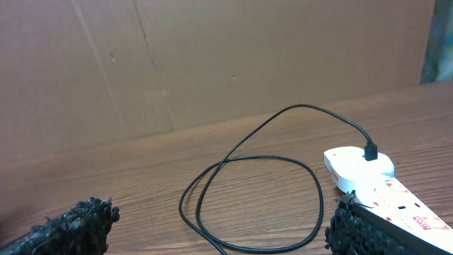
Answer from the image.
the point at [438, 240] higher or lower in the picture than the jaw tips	lower
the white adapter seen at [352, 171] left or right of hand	right
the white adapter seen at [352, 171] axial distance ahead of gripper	17.0 cm
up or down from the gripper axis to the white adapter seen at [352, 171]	down
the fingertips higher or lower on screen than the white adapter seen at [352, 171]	lower
